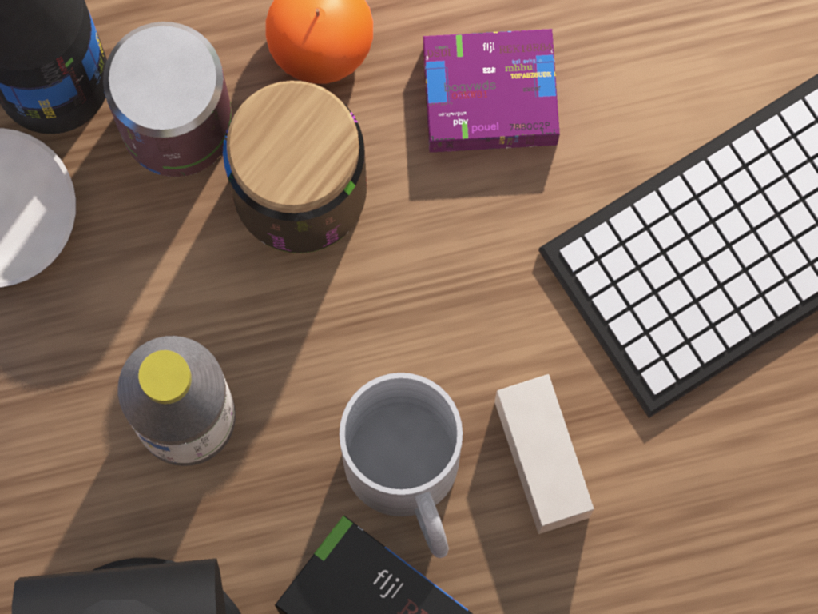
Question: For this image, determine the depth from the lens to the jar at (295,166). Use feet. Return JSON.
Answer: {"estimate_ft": 5.4}

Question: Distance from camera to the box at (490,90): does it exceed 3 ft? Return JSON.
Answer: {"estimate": true}

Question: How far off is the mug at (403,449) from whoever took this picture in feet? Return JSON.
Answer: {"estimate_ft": 5.7}

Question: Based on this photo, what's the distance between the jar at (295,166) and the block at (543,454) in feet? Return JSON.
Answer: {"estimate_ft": 0.8}

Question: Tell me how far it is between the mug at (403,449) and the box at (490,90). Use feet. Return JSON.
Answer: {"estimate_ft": 0.8}

